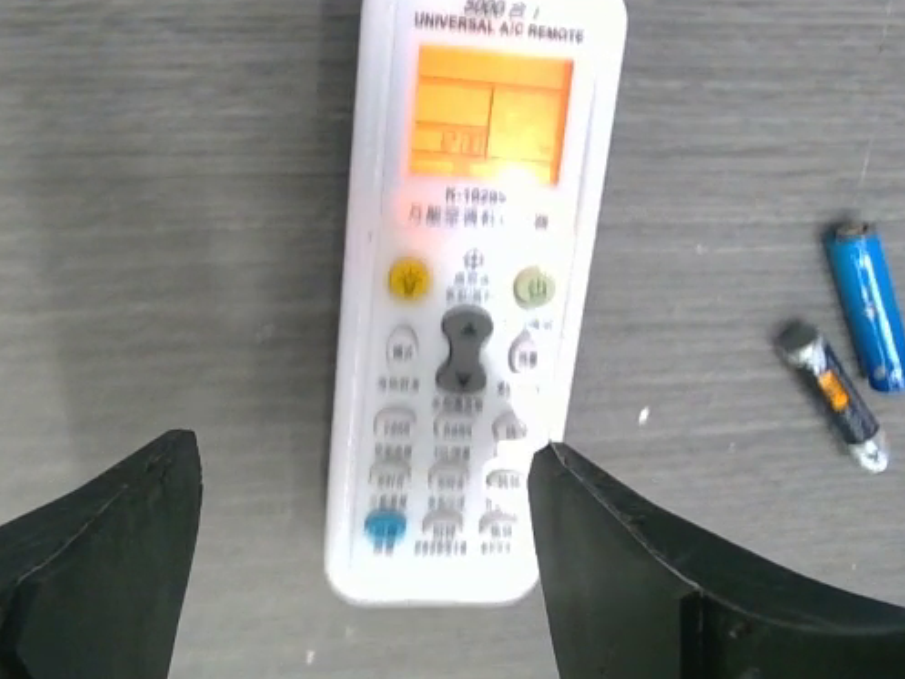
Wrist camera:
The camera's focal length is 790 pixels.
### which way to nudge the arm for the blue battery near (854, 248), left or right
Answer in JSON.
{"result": "right"}

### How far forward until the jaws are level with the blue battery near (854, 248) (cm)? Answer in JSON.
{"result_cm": 5.4}

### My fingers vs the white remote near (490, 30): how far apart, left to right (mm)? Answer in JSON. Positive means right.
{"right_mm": 23}

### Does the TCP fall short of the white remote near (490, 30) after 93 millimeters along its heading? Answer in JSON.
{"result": false}

